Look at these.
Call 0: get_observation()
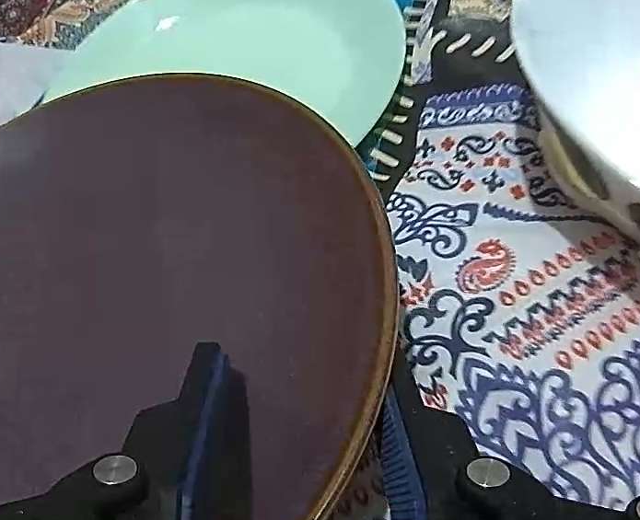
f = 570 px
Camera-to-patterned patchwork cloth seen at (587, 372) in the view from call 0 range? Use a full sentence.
The patterned patchwork cloth seen at (587, 372) in the view from call 0 has a depth from the camera of 13.4 cm.

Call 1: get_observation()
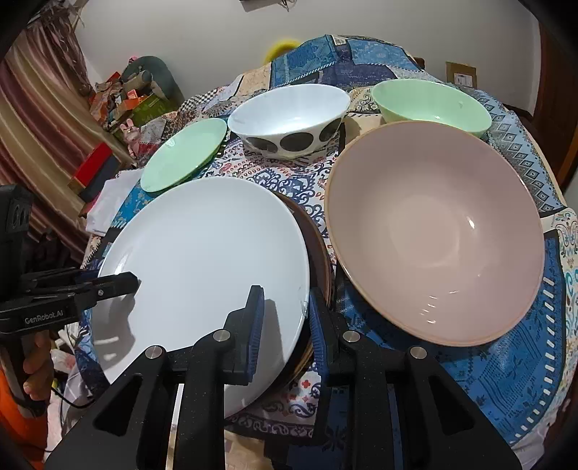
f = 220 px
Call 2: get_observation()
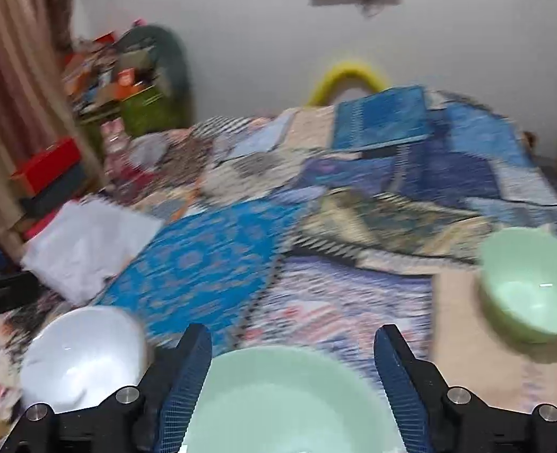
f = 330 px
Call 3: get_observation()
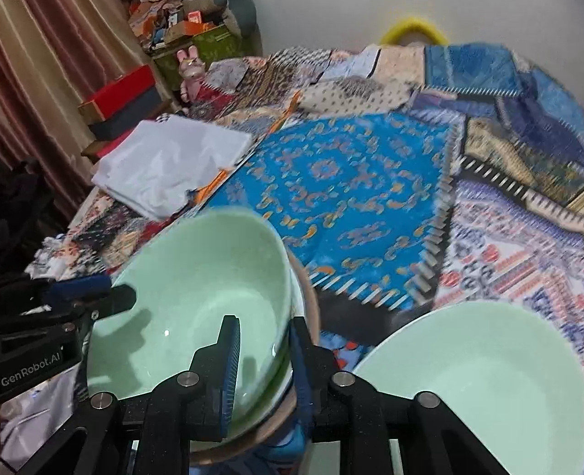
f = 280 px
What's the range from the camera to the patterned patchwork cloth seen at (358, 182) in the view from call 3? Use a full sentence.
Looking through the camera, the patterned patchwork cloth seen at (358, 182) in the view from call 3 is about 26.5 cm away.

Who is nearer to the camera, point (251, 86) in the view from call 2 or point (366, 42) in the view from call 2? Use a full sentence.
Out of point (251, 86) in the view from call 2 and point (366, 42) in the view from call 2, closest to the camera is point (366, 42) in the view from call 2.

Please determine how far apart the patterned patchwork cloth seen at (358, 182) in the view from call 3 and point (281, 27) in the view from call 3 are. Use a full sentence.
The vector from the patterned patchwork cloth seen at (358, 182) in the view from call 3 to point (281, 27) in the view from call 3 has a length of 159.4 cm.

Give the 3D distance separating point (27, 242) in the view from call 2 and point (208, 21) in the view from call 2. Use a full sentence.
The real-world distance between point (27, 242) in the view from call 2 and point (208, 21) in the view from call 2 is approximately 139.1 cm.

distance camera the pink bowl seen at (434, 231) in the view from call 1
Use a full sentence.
The distance between the lens and the pink bowl seen at (434, 231) in the view from call 1 is 14.0 cm.

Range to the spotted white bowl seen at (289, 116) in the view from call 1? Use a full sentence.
The spotted white bowl seen at (289, 116) in the view from call 1 is at a depth of 27.4 cm.

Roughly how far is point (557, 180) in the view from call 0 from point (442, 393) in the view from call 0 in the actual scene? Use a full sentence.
As the crow flies, point (557, 180) in the view from call 0 to point (442, 393) in the view from call 0 is 8.0 cm.

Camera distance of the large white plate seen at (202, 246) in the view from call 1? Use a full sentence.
The distance between the lens and the large white plate seen at (202, 246) in the view from call 1 is 16.7 cm.

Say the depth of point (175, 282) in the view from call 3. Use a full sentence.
The camera depth at point (175, 282) in the view from call 3 is 16.8 cm.

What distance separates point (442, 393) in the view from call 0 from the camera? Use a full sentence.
Along the camera's viewing axis, point (442, 393) in the view from call 0 is 14.3 cm out.

